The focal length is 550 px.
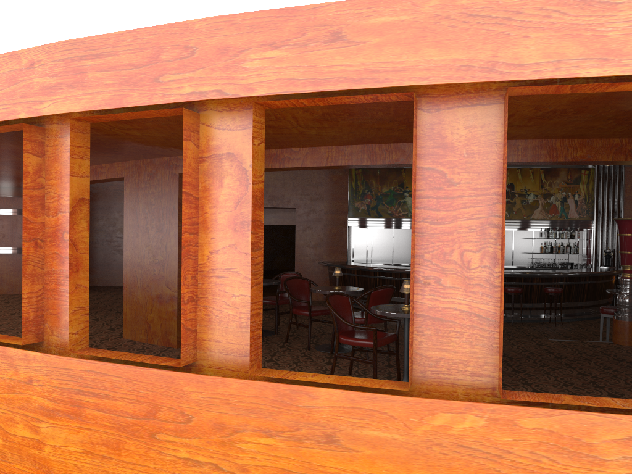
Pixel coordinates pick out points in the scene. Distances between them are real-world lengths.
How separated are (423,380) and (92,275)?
12404mm

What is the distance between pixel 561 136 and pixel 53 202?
13.5ft

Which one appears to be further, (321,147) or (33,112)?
(321,147)

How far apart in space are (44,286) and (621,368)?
5563 millimetres

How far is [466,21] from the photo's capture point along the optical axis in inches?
98.3

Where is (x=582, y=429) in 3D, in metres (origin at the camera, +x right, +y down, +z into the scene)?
(1.17, 0.82, 2.41)

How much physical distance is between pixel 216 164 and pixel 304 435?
1.55m

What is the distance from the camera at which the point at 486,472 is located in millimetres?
2505

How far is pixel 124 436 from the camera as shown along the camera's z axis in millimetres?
3133

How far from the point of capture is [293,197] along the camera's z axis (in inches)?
573

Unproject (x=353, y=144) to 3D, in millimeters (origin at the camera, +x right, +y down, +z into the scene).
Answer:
(365, -981, 5343)

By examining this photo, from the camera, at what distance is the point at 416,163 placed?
9.09 feet

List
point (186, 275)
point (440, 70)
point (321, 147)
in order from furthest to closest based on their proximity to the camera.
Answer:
point (321, 147)
point (186, 275)
point (440, 70)

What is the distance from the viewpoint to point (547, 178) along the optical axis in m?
14.1

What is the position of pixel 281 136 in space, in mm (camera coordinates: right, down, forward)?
(-313, -985, 4996)

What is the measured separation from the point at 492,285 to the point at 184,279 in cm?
165

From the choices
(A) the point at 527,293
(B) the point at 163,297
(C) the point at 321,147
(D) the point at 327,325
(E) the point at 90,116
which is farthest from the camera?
(A) the point at 527,293

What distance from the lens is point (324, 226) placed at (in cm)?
1450

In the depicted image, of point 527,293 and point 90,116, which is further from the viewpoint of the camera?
point 527,293

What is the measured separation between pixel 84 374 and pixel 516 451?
7.89 feet

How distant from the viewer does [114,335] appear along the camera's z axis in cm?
716

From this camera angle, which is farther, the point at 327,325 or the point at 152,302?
the point at 327,325

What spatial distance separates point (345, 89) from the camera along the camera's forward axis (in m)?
2.66
